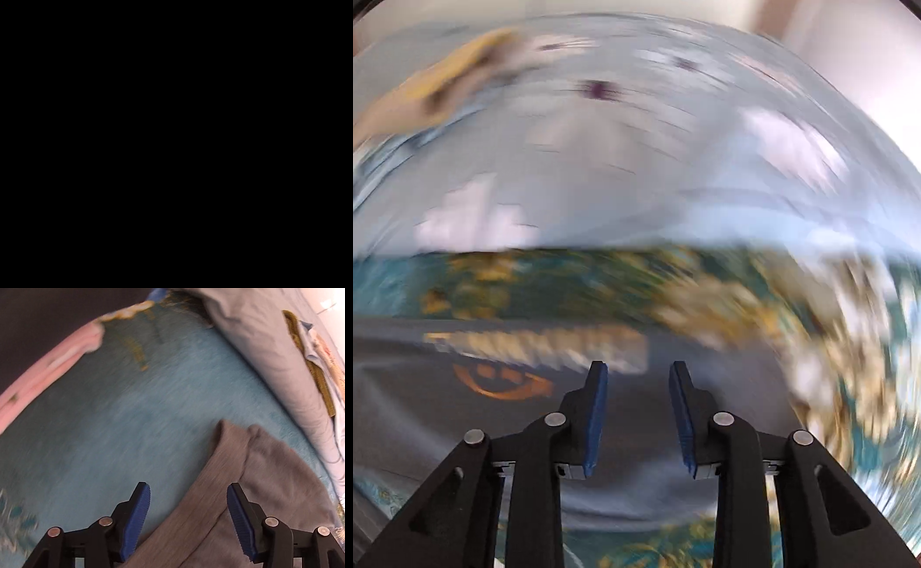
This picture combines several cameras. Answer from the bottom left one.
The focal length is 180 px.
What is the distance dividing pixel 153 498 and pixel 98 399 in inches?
4.48

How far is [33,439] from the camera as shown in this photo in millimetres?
139

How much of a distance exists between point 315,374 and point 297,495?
0.921 ft

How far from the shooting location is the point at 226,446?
190 mm

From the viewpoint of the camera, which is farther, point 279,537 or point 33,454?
point 33,454

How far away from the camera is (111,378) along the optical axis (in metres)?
0.19

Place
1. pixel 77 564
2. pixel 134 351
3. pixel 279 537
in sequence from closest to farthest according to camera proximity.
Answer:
pixel 279 537, pixel 77 564, pixel 134 351

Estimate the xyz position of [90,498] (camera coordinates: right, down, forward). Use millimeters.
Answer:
(-77, 63, 149)

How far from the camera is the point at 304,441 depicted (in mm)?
317

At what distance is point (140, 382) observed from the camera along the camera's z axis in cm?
20.0

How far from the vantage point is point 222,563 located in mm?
152

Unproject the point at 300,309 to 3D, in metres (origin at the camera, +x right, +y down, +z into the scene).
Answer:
(0.554, -0.546, 0.547)

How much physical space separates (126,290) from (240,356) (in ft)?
0.77

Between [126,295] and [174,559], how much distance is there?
22.8cm

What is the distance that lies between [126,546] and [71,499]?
4.19 inches

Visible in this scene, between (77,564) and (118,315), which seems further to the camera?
(118,315)

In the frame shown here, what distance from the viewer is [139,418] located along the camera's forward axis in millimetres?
190

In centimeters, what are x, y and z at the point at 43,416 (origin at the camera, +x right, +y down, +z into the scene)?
(-12.5, -1.3, 14.8)

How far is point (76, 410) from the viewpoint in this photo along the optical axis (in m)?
0.16

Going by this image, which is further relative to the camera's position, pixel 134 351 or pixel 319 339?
pixel 319 339

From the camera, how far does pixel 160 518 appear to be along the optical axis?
17.2 cm

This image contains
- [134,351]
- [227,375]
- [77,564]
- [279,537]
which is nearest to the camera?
[279,537]

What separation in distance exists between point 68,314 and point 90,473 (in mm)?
133
